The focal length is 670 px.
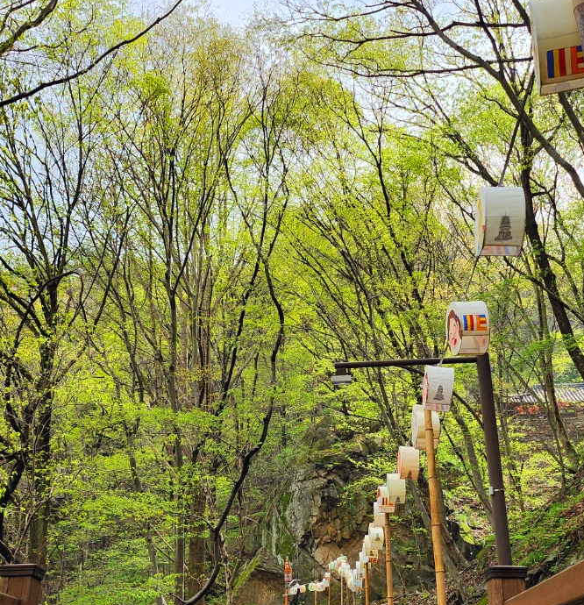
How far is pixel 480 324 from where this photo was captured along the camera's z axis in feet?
22.7

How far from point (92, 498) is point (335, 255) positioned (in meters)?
6.58

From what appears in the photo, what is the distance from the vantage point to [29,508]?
9.77m

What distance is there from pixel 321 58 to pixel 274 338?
285 inches

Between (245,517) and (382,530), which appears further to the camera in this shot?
(245,517)

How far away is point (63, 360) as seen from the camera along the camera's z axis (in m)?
10.4

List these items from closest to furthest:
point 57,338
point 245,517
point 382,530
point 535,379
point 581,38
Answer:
1. point 581,38
2. point 57,338
3. point 382,530
4. point 535,379
5. point 245,517

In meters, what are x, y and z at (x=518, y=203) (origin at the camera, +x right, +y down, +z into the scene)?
(1.74, -0.75, 5.19)

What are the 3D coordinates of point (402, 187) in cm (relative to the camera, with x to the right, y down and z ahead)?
(208, -213, 1270)

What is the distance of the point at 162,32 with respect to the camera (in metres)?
13.2

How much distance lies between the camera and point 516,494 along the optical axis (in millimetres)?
16735

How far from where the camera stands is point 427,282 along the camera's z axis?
12733 mm

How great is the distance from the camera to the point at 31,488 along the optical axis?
1000 cm

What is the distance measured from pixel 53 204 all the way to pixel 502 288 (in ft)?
25.2

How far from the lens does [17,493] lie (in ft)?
33.9

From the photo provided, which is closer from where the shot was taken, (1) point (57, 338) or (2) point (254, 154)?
(1) point (57, 338)

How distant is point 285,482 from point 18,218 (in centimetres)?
2031

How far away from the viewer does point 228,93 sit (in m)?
13.5

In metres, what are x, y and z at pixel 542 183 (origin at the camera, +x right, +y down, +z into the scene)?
(4.41, -2.08, 11.90)

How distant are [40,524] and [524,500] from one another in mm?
13874

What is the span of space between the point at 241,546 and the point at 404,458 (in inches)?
696

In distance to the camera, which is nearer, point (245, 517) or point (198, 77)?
point (198, 77)

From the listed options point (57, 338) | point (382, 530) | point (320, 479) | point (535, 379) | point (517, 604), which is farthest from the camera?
point (320, 479)
